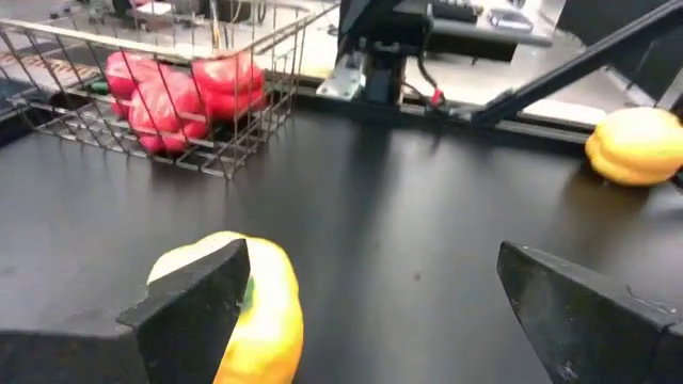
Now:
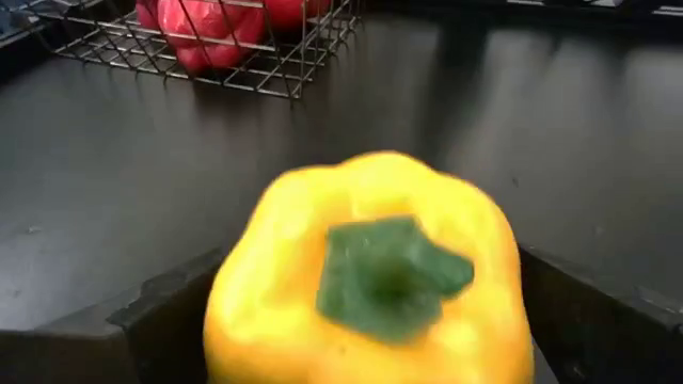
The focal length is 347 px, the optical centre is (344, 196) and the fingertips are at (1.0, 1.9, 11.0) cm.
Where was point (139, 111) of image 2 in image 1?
[104, 182]
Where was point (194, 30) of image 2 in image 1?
[154, 126]
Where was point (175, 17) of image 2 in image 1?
[141, 117]
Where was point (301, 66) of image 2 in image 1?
[234, 154]
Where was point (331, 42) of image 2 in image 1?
[264, 133]
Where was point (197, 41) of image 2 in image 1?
[157, 134]
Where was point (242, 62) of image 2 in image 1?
[191, 146]
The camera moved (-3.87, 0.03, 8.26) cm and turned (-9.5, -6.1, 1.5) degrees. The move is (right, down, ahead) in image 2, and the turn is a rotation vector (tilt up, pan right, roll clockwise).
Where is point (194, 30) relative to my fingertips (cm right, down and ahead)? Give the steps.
Same point in image 1: (154, 126)
Lens distortion: small
Corrected for the turn = (154, 126) rotated by (9.5, 6.1, -1.5) degrees = (190, 73)
Parallax in y = 73 − 30 = 43 px
Pixels from centre = 73 − 196 = -123 px
Depth = (focal length × move down − pixels from centre × move ahead) / parallax = (347 × 0.03 − (-123) × 8.26) / 43 = (10.41 − (-1015.98)) / 43 = 1026.39 / 43 = 23.9 cm
Right of the camera ≈ -10.5 cm
Down from the camera ≈ -11.6 cm
From the fingertips = (right, down, depth) − fingertips = (-10.5, -11.6, 23.9) − (1.0, 1.9, 11.0) = (-11.5, -13.5, 12.9) cm
Would closing now pinch that exact spot? no
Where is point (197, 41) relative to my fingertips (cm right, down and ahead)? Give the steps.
Same point in image 1: (157, 134)
Lens distortion: small
Corrected for the turn = (157, 134) rotated by (9.5, 6.1, -1.5) degrees = (193, 82)
Parallax in y = 82 − 41 = 41 px
Pixels from centre = 82 − 196 = -114 px
Depth = (focal length × move down − pixels from centre × move ahead) / parallax = (347 × 0.03 − (-114) × 8.26) / 41 = (10.41 − (-941.64)) / 41 = 952.05 / 41 = 23.2 cm
Right of the camera ≈ -9.9 cm
Down from the camera ≈ -10.5 cm
From the fingertips = (right, down, depth) − fingertips = (-9.9, -10.5, 23.2) − (1.0, 1.9, 11.0) = (-10.9, -12.4, 12.2) cm
Would closing now pinch that exact spot? no
